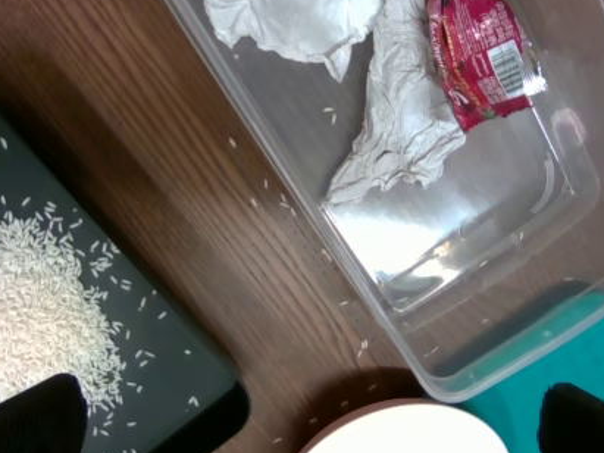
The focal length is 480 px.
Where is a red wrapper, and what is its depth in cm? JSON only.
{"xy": [478, 37], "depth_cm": 28.2}
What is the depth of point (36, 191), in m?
0.30
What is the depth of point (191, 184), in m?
0.31
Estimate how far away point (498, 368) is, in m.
0.25
